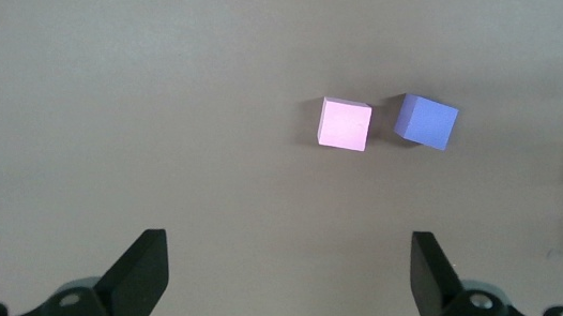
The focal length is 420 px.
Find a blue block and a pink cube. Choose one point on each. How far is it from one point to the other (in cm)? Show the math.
Blue block: at (424, 120), depth ≈ 56.6 cm
Pink cube: at (344, 126), depth ≈ 56.0 cm
Offset across the image ≈ 11.0 cm
Depth offset = 56.6 − 56.0 = 0.6 cm
Total distance = √(offset across the image² + depth offset²) = √(11.0² + 0.6²) = 11.0 cm
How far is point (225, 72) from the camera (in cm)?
60.3
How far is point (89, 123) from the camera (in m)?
0.599
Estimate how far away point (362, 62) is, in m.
0.614
